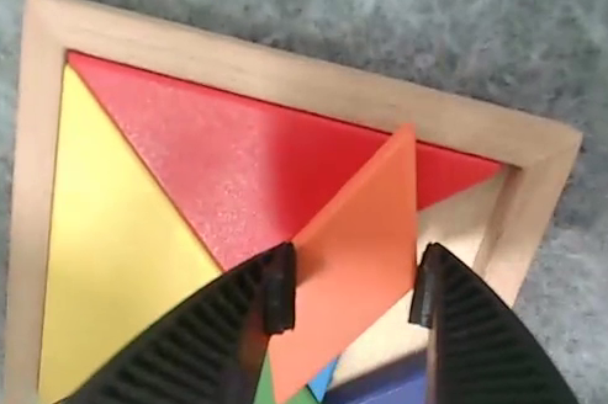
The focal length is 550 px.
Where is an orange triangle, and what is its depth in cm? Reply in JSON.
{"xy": [355, 239], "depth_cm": 11.4}
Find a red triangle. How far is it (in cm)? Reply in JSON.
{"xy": [217, 160], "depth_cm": 12.0}
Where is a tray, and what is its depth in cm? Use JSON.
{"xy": [291, 75], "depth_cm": 11.3}
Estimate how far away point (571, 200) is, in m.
0.129
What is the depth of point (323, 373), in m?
0.140
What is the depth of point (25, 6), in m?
0.112
